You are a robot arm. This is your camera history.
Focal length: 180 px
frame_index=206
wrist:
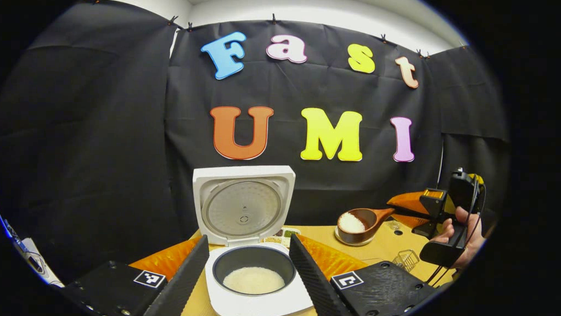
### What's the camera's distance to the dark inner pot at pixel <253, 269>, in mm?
403

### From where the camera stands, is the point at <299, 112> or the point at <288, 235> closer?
point at <288, 235>

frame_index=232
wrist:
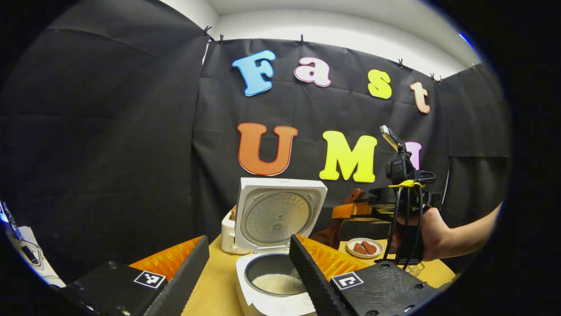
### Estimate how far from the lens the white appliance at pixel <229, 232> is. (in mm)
551

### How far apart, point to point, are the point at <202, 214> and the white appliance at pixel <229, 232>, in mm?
382

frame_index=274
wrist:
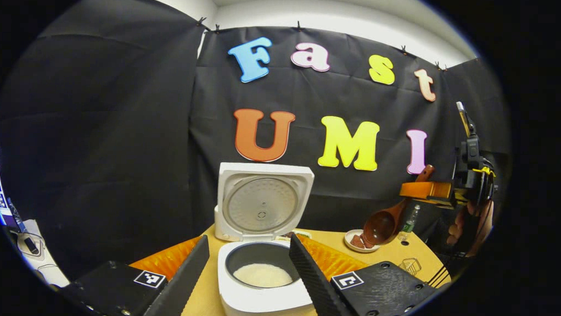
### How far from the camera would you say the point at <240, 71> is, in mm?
838

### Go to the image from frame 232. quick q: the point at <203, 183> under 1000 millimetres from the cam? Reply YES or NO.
YES

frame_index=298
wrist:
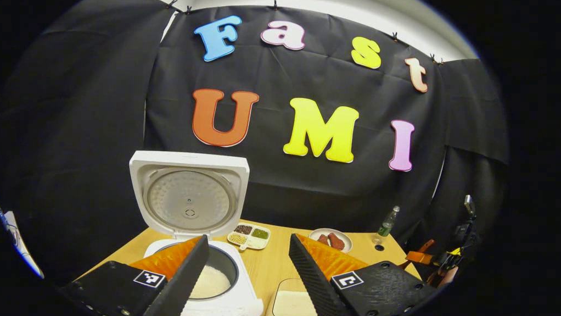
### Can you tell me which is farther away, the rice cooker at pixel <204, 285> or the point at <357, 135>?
point at <357, 135>

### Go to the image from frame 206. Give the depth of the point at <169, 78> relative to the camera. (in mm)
700

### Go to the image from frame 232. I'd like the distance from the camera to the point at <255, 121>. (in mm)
885

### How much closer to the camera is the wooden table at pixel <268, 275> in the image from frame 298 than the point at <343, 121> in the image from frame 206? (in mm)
423

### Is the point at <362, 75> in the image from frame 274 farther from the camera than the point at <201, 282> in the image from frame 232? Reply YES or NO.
YES

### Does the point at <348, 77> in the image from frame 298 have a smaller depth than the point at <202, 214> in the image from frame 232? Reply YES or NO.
YES

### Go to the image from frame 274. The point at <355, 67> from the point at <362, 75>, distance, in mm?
60

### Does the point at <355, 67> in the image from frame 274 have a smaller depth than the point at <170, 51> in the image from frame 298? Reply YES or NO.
NO

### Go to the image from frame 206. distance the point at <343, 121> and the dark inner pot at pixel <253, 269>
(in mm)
810

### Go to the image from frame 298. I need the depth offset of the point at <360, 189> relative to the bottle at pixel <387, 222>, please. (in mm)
184

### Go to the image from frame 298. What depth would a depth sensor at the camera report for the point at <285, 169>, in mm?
771

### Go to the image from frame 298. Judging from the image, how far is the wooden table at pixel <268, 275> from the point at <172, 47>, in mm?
1187

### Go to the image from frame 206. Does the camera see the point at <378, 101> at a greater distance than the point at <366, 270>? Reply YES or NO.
YES

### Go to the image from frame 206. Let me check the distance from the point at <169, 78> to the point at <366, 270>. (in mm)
1049

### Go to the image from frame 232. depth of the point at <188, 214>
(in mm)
777

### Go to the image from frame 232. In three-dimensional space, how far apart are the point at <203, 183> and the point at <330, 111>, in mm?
803

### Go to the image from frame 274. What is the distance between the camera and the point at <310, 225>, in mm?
851

